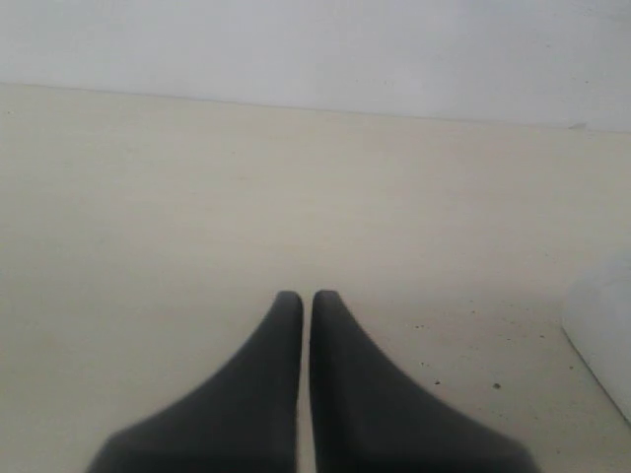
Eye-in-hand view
i need the depth for pixel [588, 120] Pixel [588, 120] appears at a camera distance of 68.5 cm.
Estimate depth: pixel [144, 192]. The distance between the camera and pixel [144, 192] comes out to 48.5 cm.
What's the distance to pixel [586, 266] from the camera position? Pixel [586, 266] has a depth from the camera of 43.1 cm.
what is distance of pixel [501, 171] to the camera Along the camera's viewing axis, pixel [501, 171] is 57.0 cm out.
Is pixel [18, 37] further away from the camera than pixel [480, 244]? Yes.
I want to know how far pixel [202, 217] is from the camera. From the viewpoint of this photo, pixel [202, 217] is 45.6 cm away.
